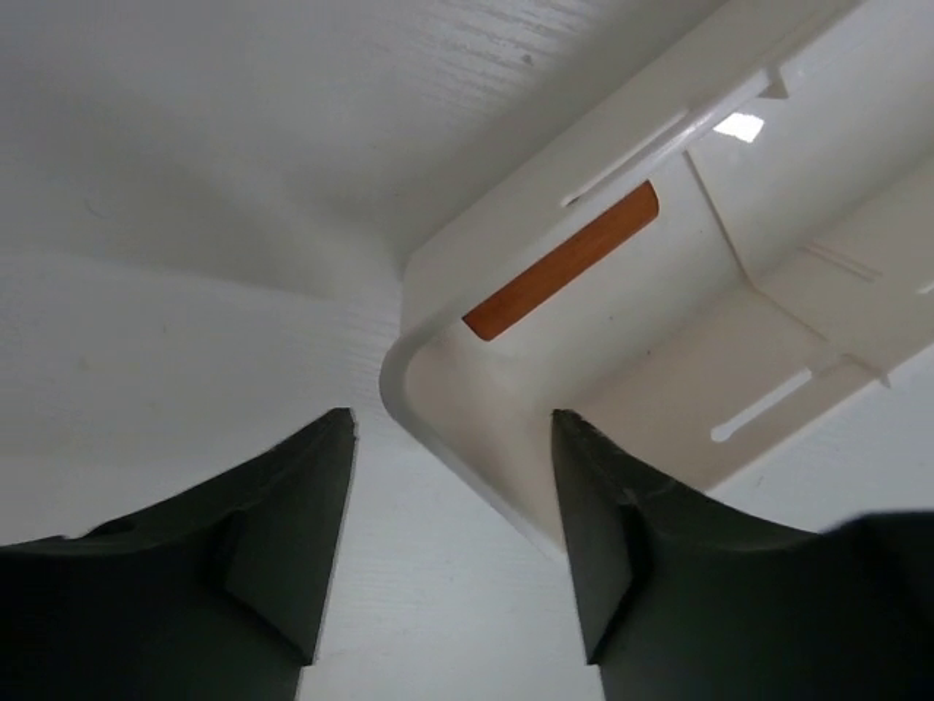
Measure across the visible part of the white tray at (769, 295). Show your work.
Physical size ≈ 10.5 cm
Opposite edges: (587, 114), (823, 413)
Size in the image = √((823 - 587)² + (413 - 114)²) = 381 px
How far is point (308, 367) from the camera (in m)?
0.183
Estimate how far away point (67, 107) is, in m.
0.136
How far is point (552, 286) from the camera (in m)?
0.160
